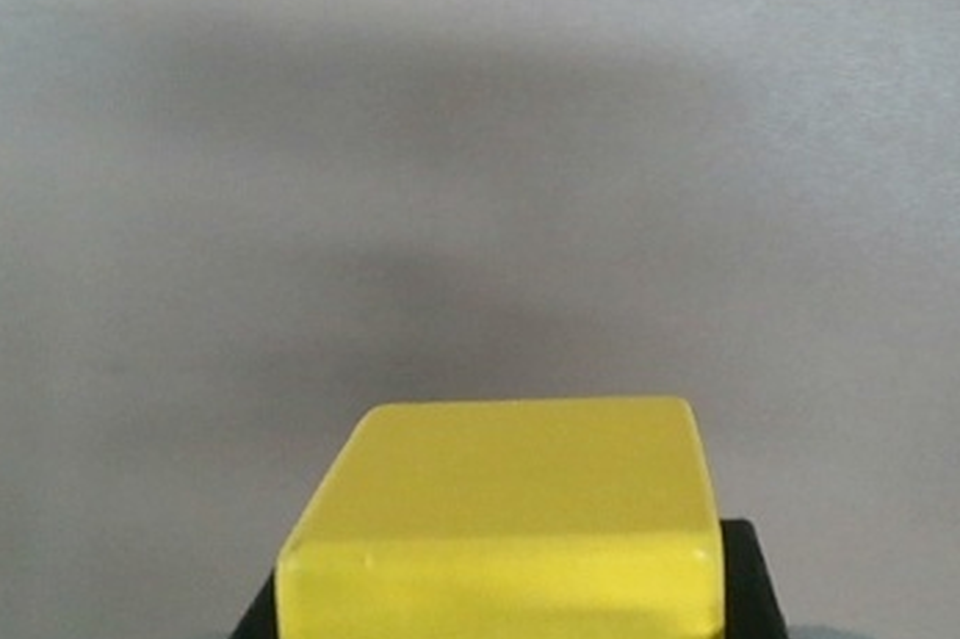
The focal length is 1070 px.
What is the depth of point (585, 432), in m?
0.146
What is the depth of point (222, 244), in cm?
30.9
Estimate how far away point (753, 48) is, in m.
0.296
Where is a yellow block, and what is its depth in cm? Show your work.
Position in the image: (499, 571)
Edge pixels: (280, 619), (720, 619)
Size in pixels = 720 - 280 = 440 px
Actual size ~ 4.8 cm
Depth = focal length * actual size / size in pixels = 1070 * 4.8 / 440 = 11.7 cm
